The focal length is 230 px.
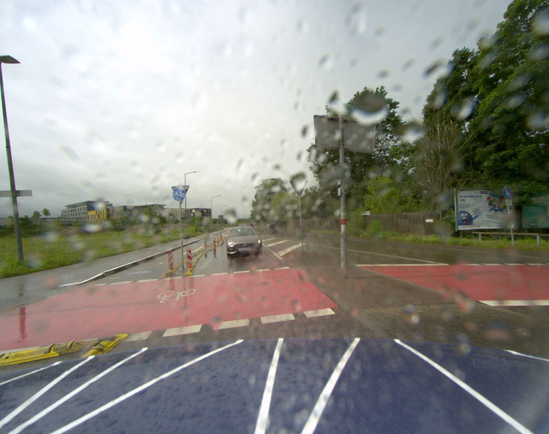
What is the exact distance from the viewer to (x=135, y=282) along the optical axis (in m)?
7.45

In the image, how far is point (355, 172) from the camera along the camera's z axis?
35.6m

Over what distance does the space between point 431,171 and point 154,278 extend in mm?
18137

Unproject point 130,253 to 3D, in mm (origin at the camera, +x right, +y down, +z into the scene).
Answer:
(-9202, 2358, 14807)

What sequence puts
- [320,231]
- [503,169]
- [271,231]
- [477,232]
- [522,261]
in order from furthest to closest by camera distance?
[271,231]
[320,231]
[477,232]
[503,169]
[522,261]

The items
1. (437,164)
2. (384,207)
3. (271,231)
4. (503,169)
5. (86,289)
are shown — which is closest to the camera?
(86,289)

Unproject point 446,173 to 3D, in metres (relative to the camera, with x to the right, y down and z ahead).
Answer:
(11.63, -2.88, 14.98)

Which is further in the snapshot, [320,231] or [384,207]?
[320,231]

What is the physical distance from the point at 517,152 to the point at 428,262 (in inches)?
306

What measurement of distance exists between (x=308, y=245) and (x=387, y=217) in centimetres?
794

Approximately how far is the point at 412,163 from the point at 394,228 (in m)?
6.05

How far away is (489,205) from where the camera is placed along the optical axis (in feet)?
45.4

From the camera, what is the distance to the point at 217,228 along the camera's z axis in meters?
66.9

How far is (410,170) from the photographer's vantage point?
1956 cm

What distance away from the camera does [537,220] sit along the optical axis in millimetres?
13812

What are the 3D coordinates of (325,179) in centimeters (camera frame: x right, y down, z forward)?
(768, -564, 3400)

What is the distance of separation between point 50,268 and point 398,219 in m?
20.8

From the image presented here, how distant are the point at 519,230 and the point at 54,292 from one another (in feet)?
77.4

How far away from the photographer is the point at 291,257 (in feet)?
31.0

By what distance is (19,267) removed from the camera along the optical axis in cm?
904

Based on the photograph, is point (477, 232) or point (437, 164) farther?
point (437, 164)

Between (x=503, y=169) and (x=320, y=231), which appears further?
(x=320, y=231)

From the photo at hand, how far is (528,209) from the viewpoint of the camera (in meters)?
13.8
